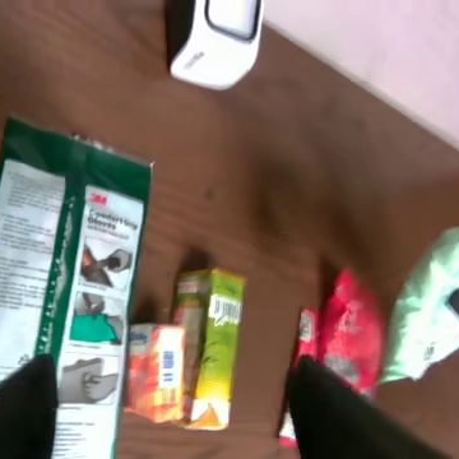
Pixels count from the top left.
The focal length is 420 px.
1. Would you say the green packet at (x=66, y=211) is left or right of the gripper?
left
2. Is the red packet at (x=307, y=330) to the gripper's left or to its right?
right
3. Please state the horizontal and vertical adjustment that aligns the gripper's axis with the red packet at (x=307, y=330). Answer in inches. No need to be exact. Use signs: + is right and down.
[6, 10]
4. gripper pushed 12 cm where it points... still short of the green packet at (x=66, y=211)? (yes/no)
Yes.
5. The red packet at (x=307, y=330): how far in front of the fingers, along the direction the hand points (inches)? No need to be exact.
13
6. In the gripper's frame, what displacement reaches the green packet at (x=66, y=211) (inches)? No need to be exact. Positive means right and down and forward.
[-3, 3, 10]
